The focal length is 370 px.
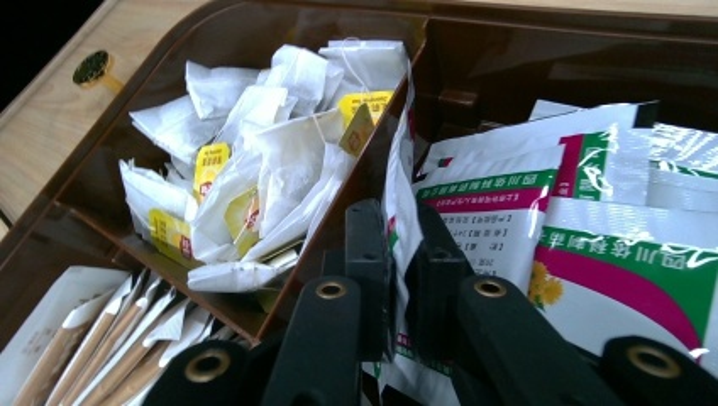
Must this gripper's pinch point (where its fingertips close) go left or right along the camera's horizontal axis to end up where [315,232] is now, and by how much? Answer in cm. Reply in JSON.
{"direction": "left", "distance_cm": 2.2}

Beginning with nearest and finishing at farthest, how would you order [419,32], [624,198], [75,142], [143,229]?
[624,198]
[419,32]
[143,229]
[75,142]

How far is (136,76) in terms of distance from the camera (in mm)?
175

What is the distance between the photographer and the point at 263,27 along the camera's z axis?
0.18 meters

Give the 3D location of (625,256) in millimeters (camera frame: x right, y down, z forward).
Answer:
(66, 13, 91)

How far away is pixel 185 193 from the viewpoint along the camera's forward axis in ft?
0.51

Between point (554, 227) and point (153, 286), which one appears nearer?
point (554, 227)

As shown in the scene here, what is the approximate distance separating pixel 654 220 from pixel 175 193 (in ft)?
0.54

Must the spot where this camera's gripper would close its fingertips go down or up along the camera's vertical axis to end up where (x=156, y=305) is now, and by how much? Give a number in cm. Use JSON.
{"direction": "down", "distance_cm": 3.5}

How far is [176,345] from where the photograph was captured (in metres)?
0.13

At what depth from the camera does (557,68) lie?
0.12m

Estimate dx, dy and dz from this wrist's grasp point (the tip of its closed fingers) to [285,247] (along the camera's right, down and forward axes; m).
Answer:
(-0.034, 0.009, 0.015)

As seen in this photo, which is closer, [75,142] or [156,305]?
[156,305]

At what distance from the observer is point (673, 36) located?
0.10 meters

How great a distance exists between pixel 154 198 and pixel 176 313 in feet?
0.17

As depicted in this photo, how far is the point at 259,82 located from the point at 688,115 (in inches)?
6.71

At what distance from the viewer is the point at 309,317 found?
62mm

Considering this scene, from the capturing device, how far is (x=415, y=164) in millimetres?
162

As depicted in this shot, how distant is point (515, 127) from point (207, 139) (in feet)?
0.43

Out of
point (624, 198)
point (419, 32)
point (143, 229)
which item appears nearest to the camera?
point (624, 198)

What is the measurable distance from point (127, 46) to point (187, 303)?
0.28 meters

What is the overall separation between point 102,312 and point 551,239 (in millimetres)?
176

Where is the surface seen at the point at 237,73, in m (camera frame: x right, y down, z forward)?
(-0.063, -0.067, 0.191)

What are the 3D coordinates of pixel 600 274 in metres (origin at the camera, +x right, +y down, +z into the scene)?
(0.061, 0.018, 0.093)

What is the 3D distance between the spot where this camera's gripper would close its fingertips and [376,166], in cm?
2.7

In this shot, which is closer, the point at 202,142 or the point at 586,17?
the point at 586,17

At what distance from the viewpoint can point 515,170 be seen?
116mm
